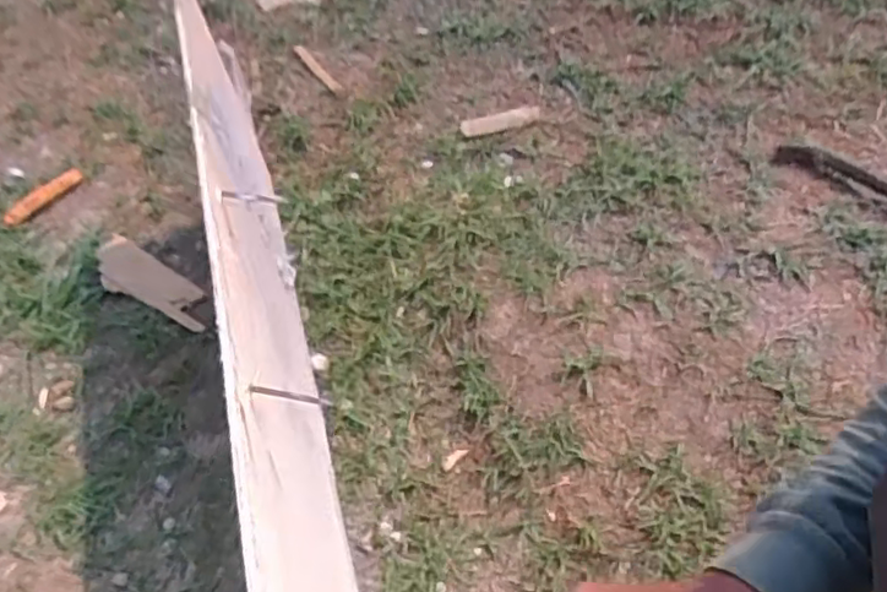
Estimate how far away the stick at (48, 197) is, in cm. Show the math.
Edges: (3, 223), (81, 170)
True size ≈ 12.9 cm
Size in the image = √((81 - 3)² + (223 - 170)²) = 94 px
Focal length ≈ 750 px
Distance from the camera = focal length × true size / size in the image = 750 × 12.9 / 94 = 102.9 cm
